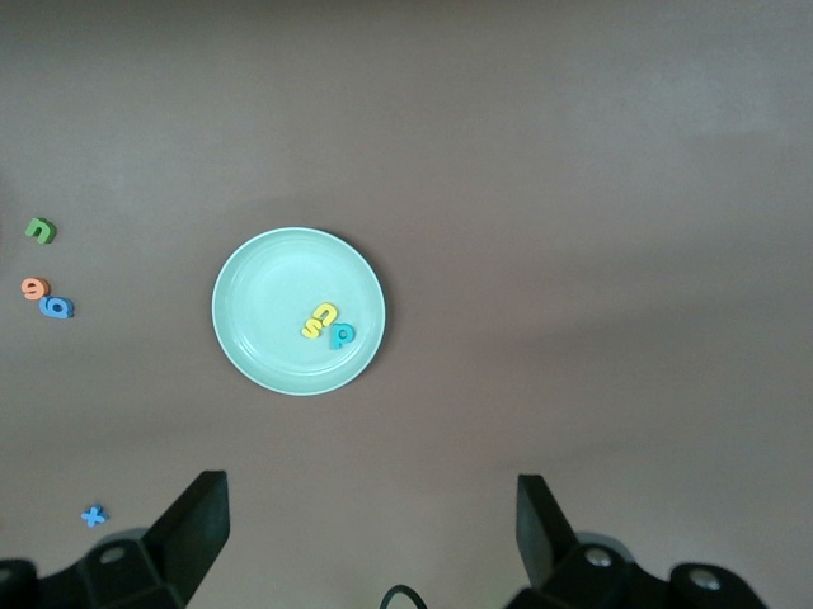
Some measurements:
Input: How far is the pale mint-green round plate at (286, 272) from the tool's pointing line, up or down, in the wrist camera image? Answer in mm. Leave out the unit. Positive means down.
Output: -52
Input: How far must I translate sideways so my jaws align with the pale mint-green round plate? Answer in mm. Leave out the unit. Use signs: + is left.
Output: 129
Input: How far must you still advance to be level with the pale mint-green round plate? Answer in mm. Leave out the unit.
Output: 420
